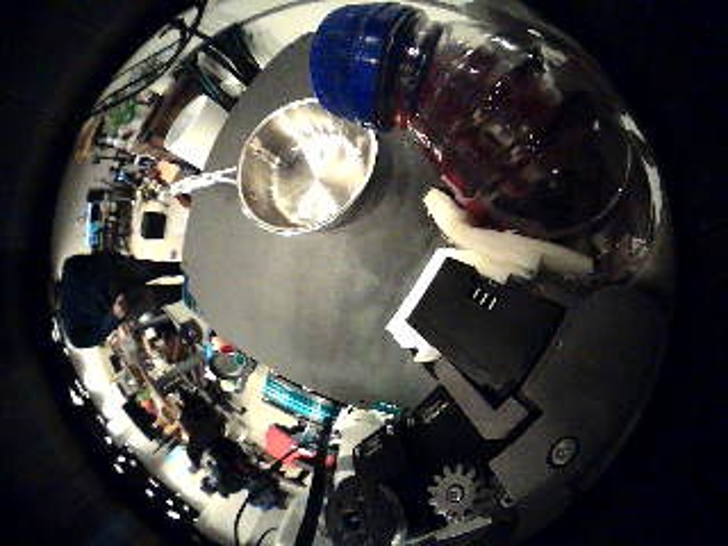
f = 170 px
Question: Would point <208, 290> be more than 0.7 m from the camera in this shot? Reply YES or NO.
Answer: NO.

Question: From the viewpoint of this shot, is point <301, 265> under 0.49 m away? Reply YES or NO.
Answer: YES.

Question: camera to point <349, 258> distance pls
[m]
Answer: Approx. 0.262 m.

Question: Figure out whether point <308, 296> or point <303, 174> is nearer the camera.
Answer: Point <303, 174>.

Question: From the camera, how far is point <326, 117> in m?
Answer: Approx. 0.193 m.

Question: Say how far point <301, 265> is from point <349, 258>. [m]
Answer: Approx. 0.079 m.

